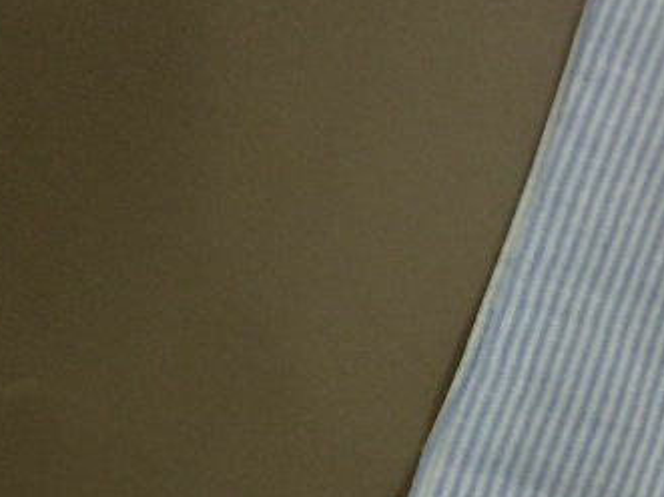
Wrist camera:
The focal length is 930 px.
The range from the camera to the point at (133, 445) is 15.5cm.
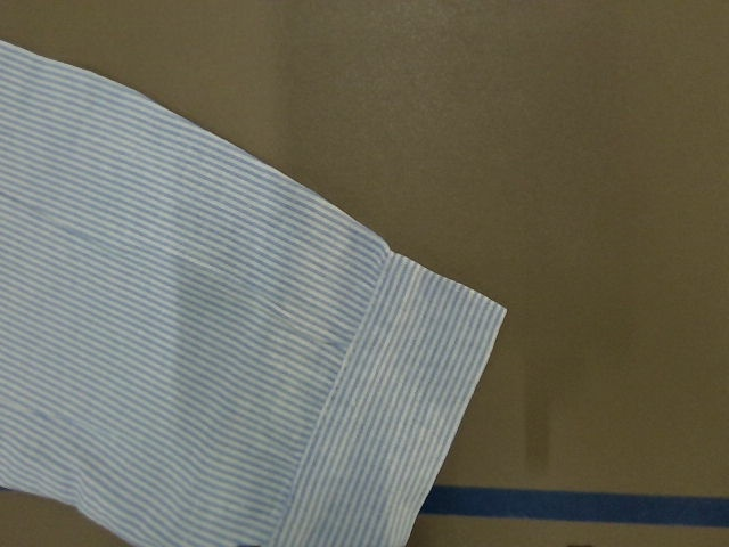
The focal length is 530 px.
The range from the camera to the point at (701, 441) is 17.3cm.
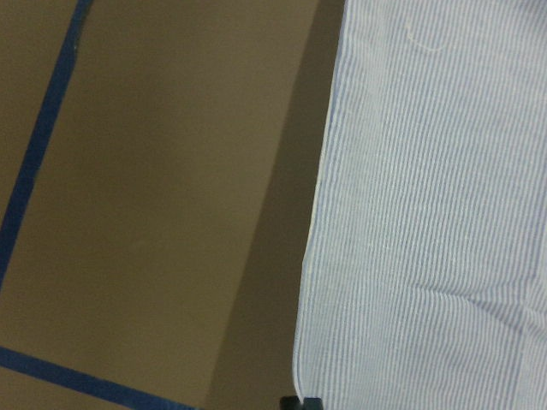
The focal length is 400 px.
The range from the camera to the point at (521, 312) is 19.9cm.
